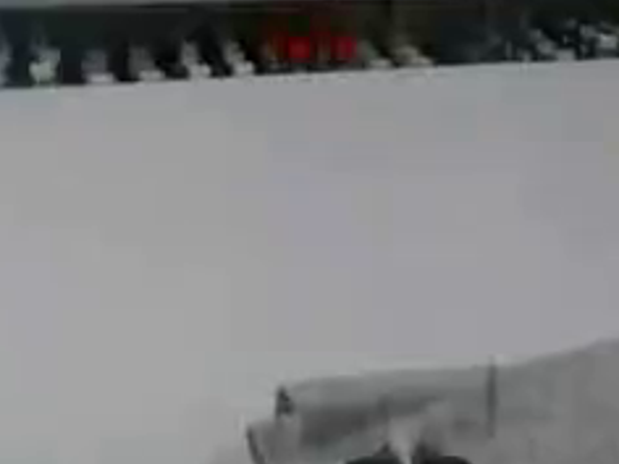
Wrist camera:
Please tell me the depth of pixel x=515, y=344 as seen from the camera.
A. 74 mm
B. 301 mm
C. 610 mm
D. 149 mm
B
Is the separation between pixel x=242, y=98 and the camera under 300 mm?
A. No
B. Yes
A
Which of these two is further from the camera: pixel x=302, y=27, pixel x=148, y=221?
A. pixel x=148, y=221
B. pixel x=302, y=27
B
Estimate the distance that separates pixel x=242, y=98 and pixel x=512, y=428.
A. 642 mm
B. 321 mm
B
What's nearer the camera in this picture, pixel x=365, y=381 or pixel x=38, y=174?
A. pixel x=365, y=381
B. pixel x=38, y=174
A
What distance is pixel x=512, y=428 from the camera at?
A. 156 mm
B. 262 mm
B
What distance separates pixel x=515, y=344 from pixel x=302, y=27?
A. 414 mm
B. 242 mm
C. 707 mm
D. 1208 mm
D
